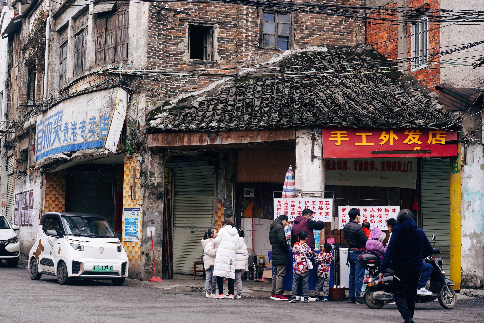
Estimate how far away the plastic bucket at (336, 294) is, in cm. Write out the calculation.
Opposite edges: (329, 294), (344, 294)
Physical size ≈ 31.7 cm
Size in the image = 344 - 329 = 15 px
Focal length ≈ 530 px
Depth = focal length * physical size / size in the image = 530 * 31.7 / 15 = 1120.1 cm
